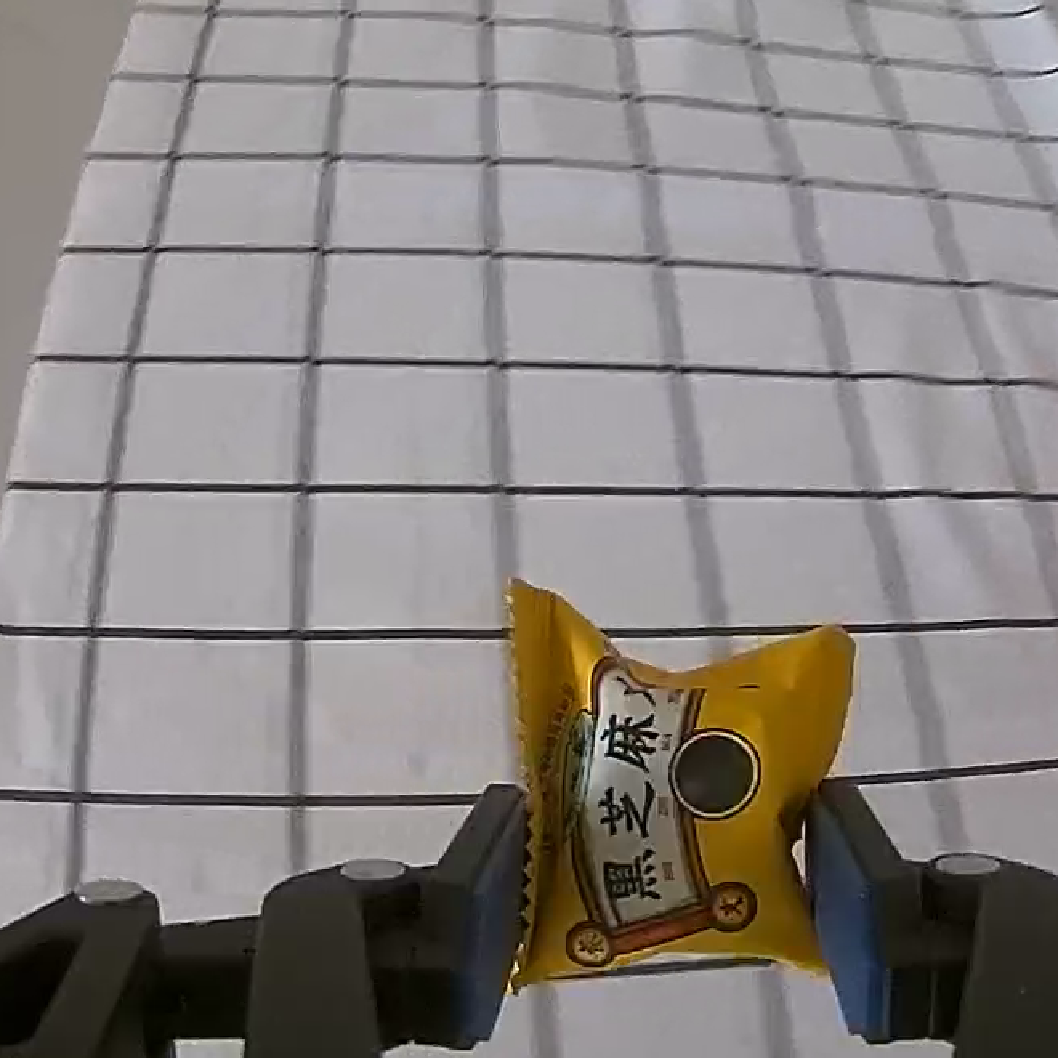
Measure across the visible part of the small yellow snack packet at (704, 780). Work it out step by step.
Actual size ≈ 3.5 cm
Edges: (525, 783), (822, 779)
Size in the image = √((822 − 525)² + (783 − 779)²) = 297 px
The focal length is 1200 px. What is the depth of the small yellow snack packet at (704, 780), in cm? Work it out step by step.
Depth = focal length × actual size ÷ size in the image = 1200 × 3.5 ÷ 297 = 14.1 cm
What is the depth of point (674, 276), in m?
0.33
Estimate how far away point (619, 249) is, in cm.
33.2
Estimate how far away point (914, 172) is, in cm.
37.8
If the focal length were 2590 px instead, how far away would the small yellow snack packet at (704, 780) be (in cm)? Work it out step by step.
Depth = focal length × actual size ÷ size in the image = 2590 × 3.5 ÷ 297 = 30.5 cm
